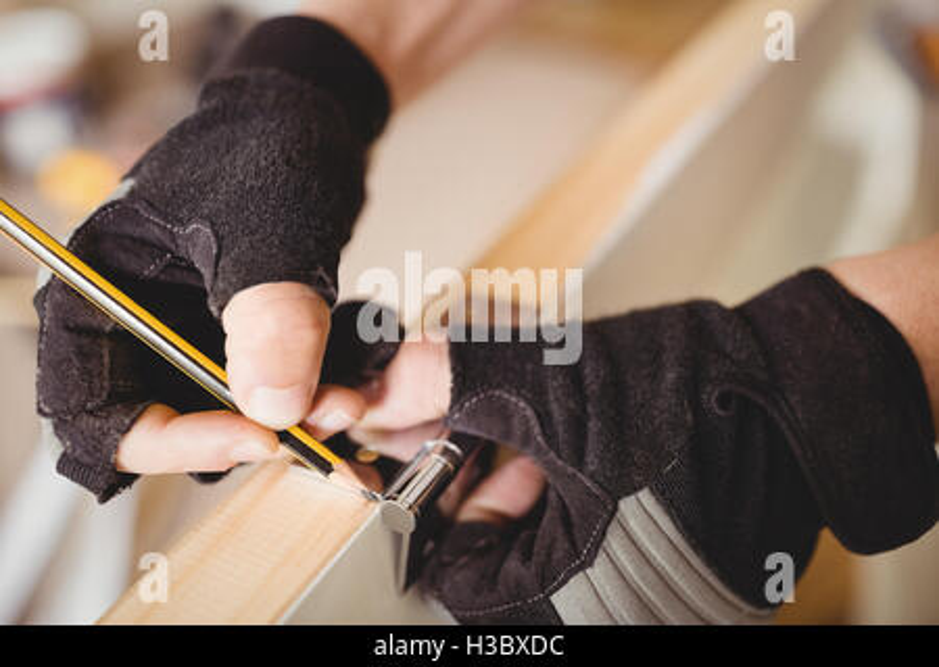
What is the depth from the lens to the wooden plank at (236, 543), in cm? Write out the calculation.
Edge pixels: (98, 622), (376, 504)
True size across the line of sight ≈ 11.8 cm
Size in pixels = √((376 - 98)² + (622 - 504)²) = 302 px
Focal length ≈ 770 px
Distance from the camera = focal length · true size / size in pixels = 770 · 11.8 / 302 = 30.1 cm
